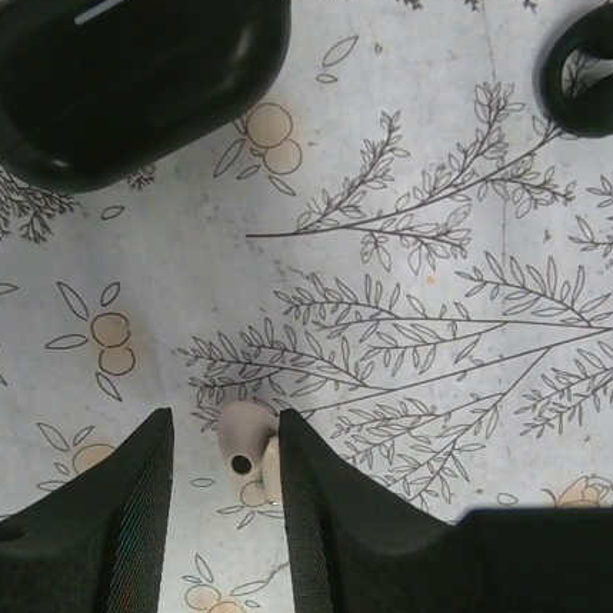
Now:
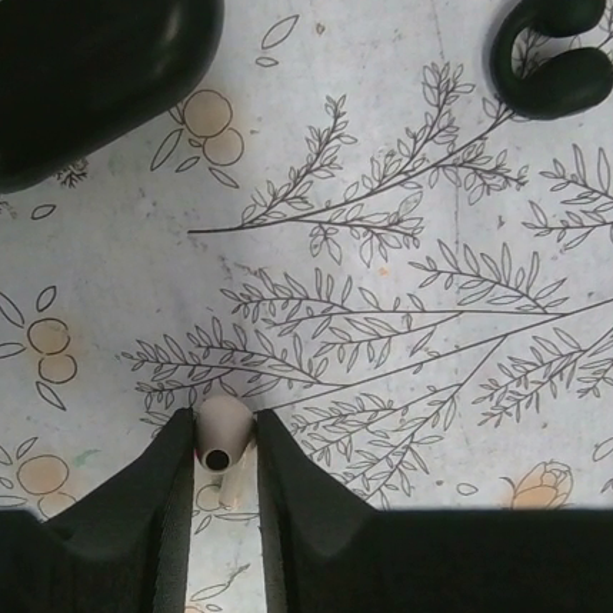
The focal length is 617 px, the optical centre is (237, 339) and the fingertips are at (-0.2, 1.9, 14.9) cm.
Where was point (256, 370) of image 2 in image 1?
[305, 370]
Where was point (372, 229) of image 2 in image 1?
[421, 238]
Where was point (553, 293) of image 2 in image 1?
[598, 307]
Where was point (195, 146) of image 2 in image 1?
[256, 155]
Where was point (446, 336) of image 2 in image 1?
[490, 345]
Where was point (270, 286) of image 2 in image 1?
[321, 290]
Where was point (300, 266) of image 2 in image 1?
[351, 272]
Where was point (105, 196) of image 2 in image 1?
[170, 199]
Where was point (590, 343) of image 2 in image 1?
out of view
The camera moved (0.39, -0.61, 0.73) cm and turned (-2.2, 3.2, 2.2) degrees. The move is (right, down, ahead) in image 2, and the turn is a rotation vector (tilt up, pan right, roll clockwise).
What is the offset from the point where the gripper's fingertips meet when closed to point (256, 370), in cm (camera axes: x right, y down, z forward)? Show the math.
In image 1: (305, 370)
Lens distortion: small
Without the rotation = (305, 370) rotated by (2.2, -3.2, -2.2) degrees = (271, 344)
Parallax in y = 344 - 370 = -26 px
Pixels from centre = 344 - 339 = 5 px
Depth = (focal length · move down - pixels from centre · move ahead) / parallax = (617 · (-0.61) - 5 · 0.73) / (-26) = (-376.37 - 3.65) / (-26) = -380.02 / (-26) = 14.6 cm
Right of the camera = (x - centre x) · depth / focal length = (256 - 237) · 14.6 / 617 = 0.4 cm
Down from the camera = (y - centre y) · depth / focal length = (370 - 339) · 14.6 / 617 = 0.7 cm
From the fingertips = (right, down, depth) - fingertips = (0.4, 0.7, 14.6) - (-0.2, 1.9, 14.9) = (0.6, -1.2, -0.3) cm
Would the fingertips close on that exact spot? maybe
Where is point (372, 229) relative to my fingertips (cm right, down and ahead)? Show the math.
In image 1: (421, 238)
Lens distortion: small
Without the rotation = (421, 238) rotated by (2.2, -3.2, -2.2) degrees = (381, 209)
Parallax in y = 209 - 229 = -20 px
Pixels from centre = 209 - 339 = -130 px
Depth = (focal length · move down - pixels from centre · move ahead) / parallax = (617 · (-0.61) - (-130) · 0.73) / (-20) = (-376.37 - (-94.9)) / (-20) = -281.47 / (-20) = 14.1 cm
Right of the camera = (x - centre x) · depth / focal length = (372 - 237) · 14.1 / 617 = 3.1 cm
Down from the camera = (y - centre y) · depth / focal length = (229 - 339) · 14.1 / 617 = -2.5 cm
From the fingertips = (right, down, depth) - fingertips = (3.1, -2.5, 14.1) - (-0.2, 1.9, 14.9) = (3.3, -4.4, -0.8) cm
Would the fingertips close on that exact spot? no
